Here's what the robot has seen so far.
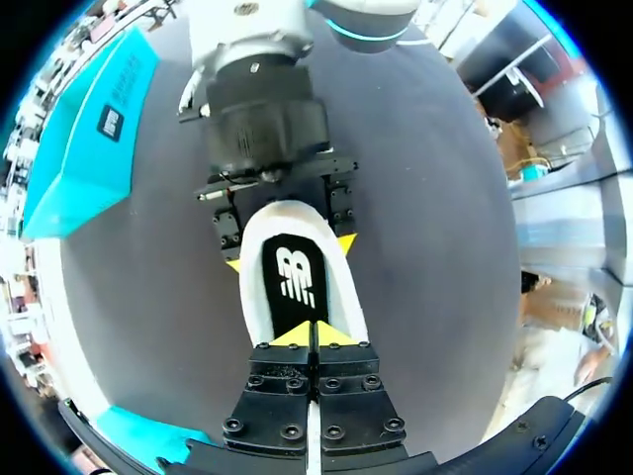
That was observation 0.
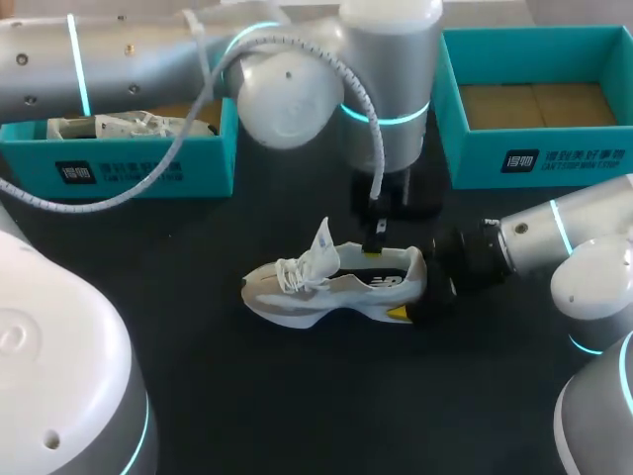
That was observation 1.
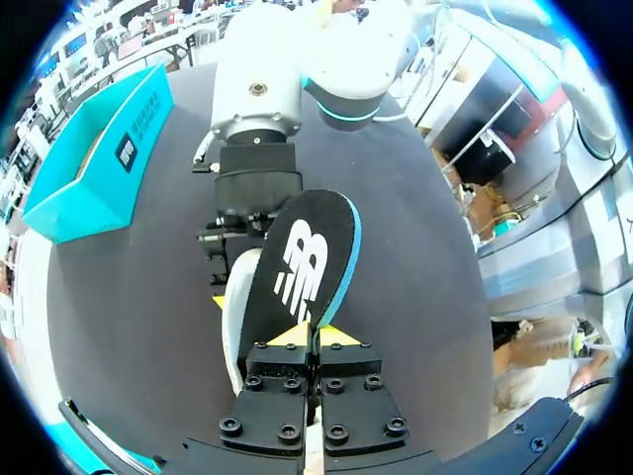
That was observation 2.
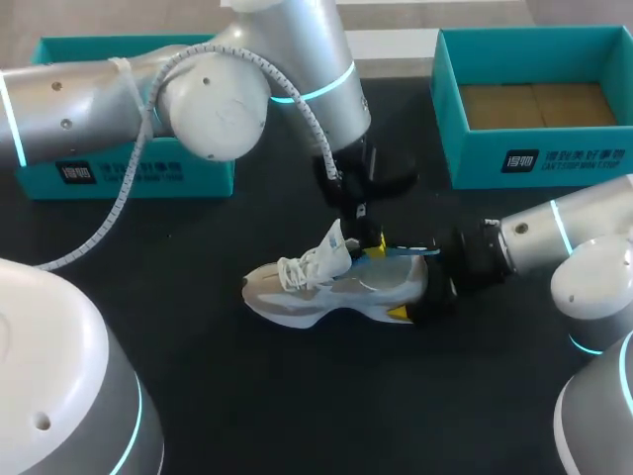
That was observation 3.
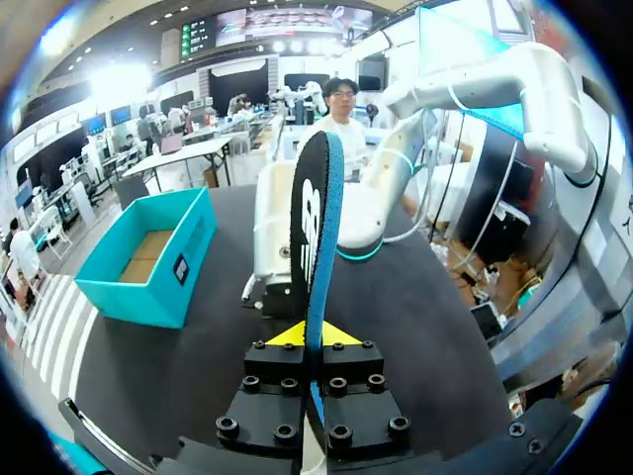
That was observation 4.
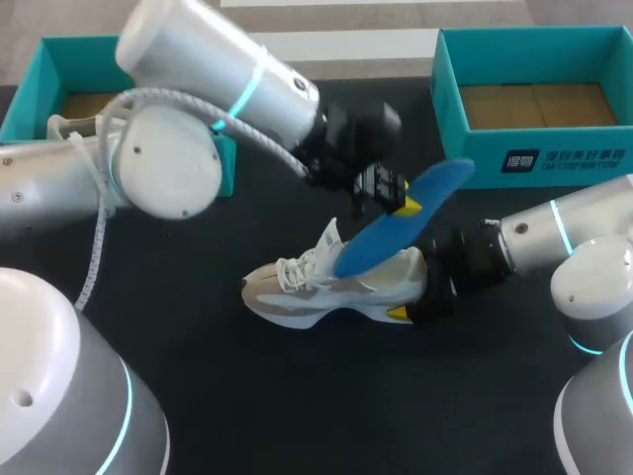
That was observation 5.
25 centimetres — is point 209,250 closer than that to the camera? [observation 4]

nope

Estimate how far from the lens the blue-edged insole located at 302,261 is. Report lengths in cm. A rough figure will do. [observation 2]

12 centimetres

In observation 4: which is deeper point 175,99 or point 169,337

point 175,99

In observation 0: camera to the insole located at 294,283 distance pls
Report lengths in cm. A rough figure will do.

17 centimetres

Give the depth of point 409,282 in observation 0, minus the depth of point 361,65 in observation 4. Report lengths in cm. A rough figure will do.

-357 centimetres

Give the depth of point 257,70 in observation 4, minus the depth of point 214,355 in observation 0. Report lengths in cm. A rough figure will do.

435 centimetres

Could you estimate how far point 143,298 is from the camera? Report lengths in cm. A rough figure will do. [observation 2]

22 centimetres

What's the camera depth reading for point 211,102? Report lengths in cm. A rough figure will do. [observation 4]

444 centimetres

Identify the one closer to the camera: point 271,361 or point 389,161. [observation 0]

point 271,361

